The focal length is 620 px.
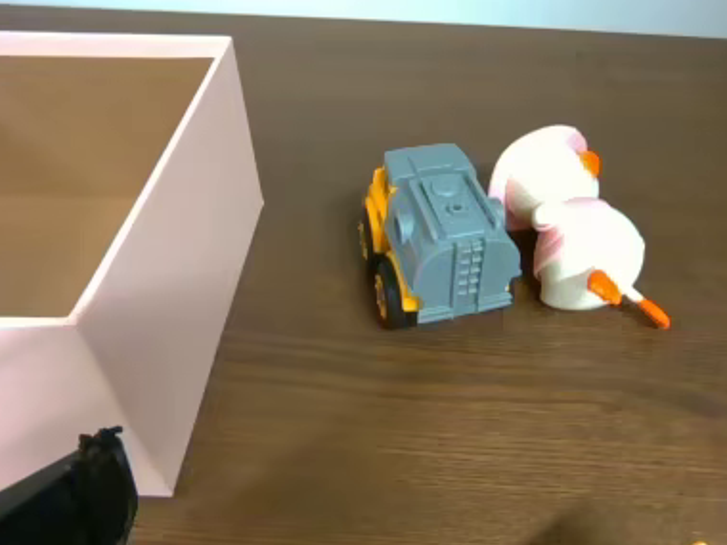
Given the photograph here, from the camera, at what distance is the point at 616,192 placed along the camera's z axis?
37.8cm

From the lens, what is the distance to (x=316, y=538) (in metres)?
0.24

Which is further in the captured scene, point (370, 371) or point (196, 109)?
point (370, 371)

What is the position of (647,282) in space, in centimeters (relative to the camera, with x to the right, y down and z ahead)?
(15.4, 0.5, 32.1)

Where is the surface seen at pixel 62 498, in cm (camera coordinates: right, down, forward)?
(-3.8, 2.9, 8.4)

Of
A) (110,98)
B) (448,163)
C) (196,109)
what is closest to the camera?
(196,109)

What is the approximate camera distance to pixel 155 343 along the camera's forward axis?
0.23 metres

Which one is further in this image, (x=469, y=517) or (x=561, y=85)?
(x=561, y=85)

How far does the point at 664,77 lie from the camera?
1.597 ft

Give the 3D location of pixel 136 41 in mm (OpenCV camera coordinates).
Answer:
(-110, -114, 313)

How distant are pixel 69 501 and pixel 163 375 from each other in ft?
0.53

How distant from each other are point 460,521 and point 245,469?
0.09m

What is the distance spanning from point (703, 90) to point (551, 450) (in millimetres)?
366

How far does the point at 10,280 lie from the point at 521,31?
455 millimetres

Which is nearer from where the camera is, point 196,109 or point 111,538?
point 111,538

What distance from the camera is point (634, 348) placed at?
0.29m

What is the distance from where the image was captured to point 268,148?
1.395ft

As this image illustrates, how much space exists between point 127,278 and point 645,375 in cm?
22.3

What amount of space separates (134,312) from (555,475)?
17.1cm

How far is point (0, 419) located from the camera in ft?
0.70

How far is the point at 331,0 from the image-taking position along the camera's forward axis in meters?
0.58

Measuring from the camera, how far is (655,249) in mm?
339

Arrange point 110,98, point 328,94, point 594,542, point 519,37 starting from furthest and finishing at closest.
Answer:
point 519,37
point 328,94
point 110,98
point 594,542
